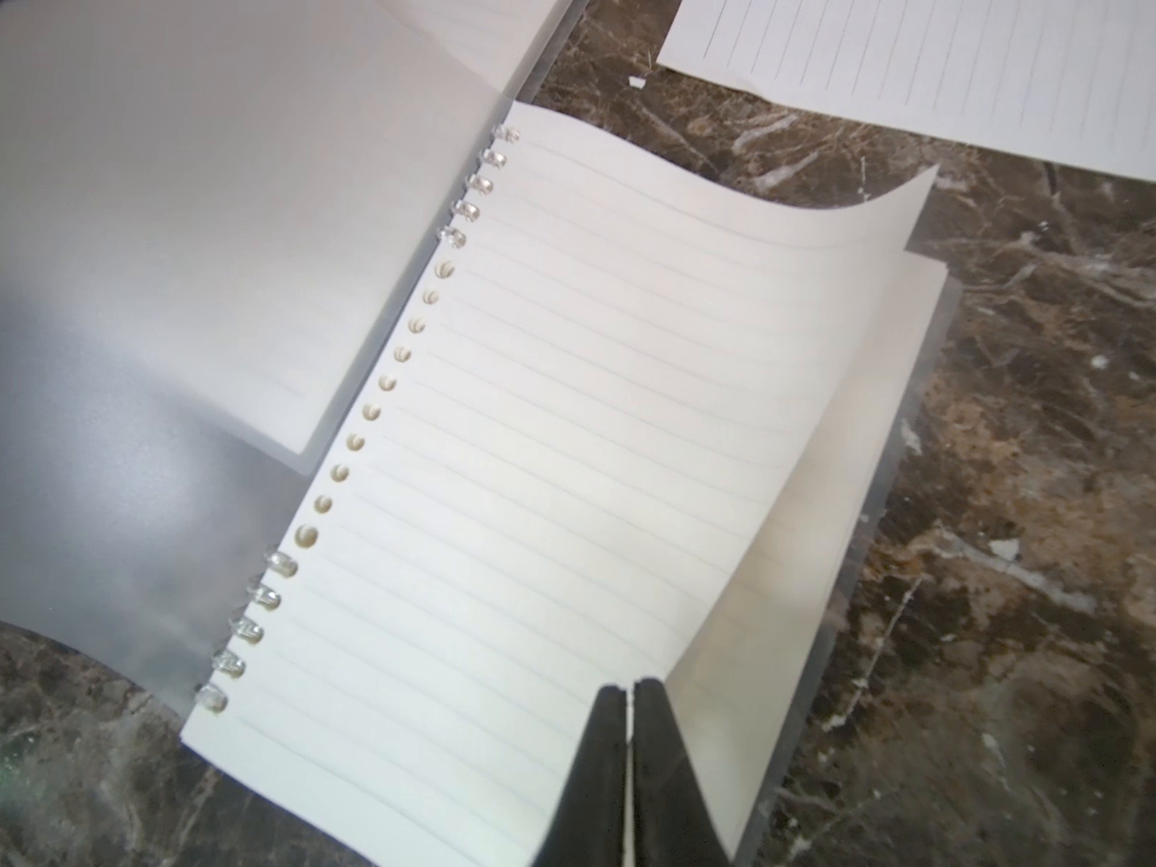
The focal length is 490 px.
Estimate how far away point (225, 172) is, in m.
0.18
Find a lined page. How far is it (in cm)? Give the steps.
Pixel: (628, 344)
Edge pixels: (376, 366), (738, 562)
Apparent span = sqrt((738 - 376)^2 + (562 - 366)^2) = 412 px
Physical span: about 12.7 cm
Distance = focal length * physical span / apparent span = 490 * 12.7 / 412 = 15.1 cm
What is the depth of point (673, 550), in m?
0.14
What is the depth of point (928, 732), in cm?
12.4
